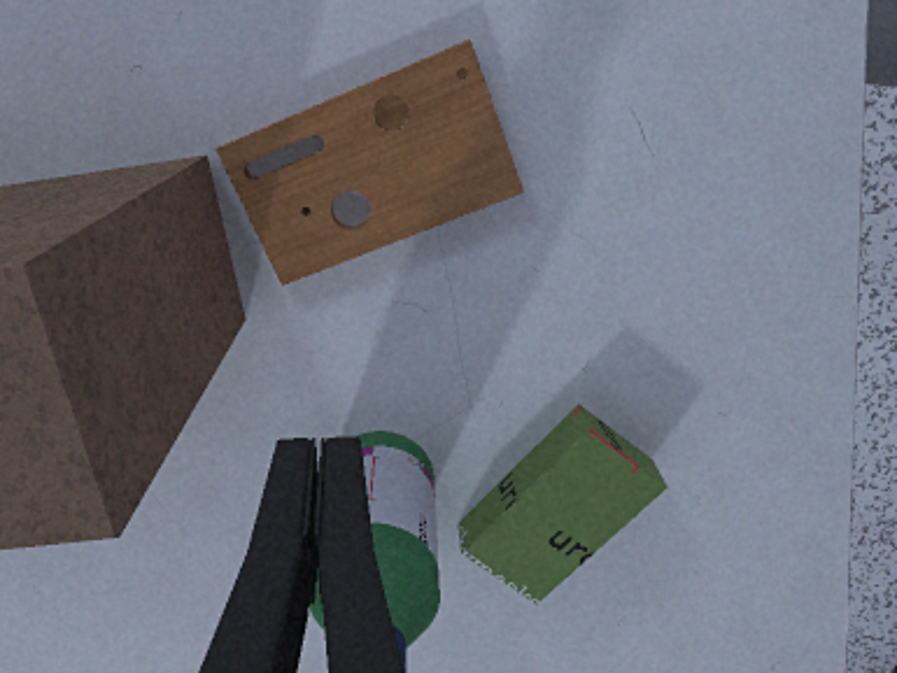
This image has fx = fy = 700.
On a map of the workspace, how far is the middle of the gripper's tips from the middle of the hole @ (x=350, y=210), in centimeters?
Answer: 1.4
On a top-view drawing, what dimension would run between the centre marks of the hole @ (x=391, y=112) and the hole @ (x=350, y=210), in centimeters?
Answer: 4.9
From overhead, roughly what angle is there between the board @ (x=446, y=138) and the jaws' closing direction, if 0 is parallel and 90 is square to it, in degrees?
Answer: 21
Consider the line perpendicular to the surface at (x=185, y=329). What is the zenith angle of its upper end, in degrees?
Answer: 90
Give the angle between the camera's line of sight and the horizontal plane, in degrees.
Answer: 66
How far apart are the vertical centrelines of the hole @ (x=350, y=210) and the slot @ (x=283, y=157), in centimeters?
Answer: 4.0
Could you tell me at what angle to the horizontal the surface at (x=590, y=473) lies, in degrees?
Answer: 0
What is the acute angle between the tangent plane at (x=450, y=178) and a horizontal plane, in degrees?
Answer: 0
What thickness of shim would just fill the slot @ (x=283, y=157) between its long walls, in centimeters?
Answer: 0.8
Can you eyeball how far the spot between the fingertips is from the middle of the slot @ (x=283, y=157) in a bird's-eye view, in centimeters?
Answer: 4.8
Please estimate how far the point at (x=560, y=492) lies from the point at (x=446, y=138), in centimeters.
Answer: 18.9
